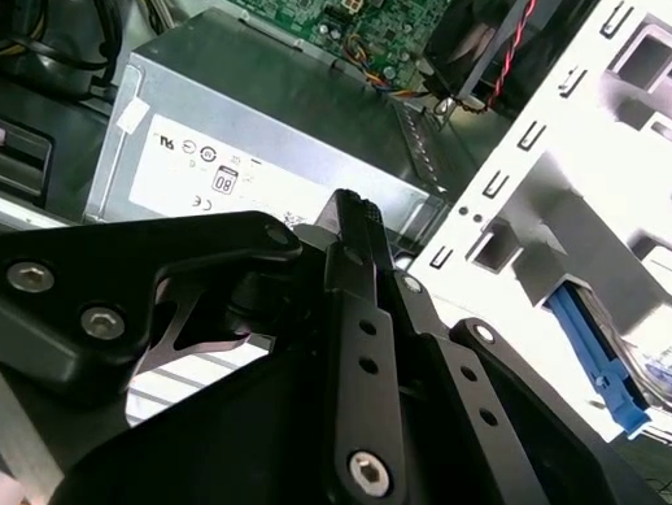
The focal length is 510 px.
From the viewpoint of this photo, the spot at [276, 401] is 7.9 centimeters away.
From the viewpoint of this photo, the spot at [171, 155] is 20.8 centimeters away.
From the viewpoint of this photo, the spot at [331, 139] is 21.5 centimeters away.
